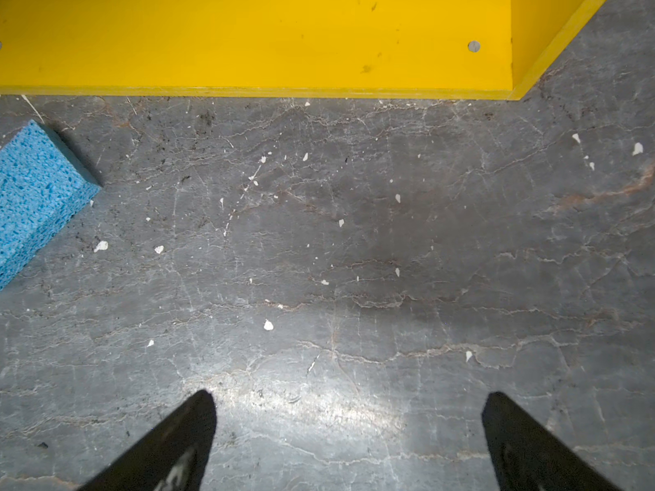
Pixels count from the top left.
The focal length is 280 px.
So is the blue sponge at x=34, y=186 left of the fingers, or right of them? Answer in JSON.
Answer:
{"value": "left"}
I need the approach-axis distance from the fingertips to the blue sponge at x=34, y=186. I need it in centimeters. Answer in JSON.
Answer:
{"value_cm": 16.0}
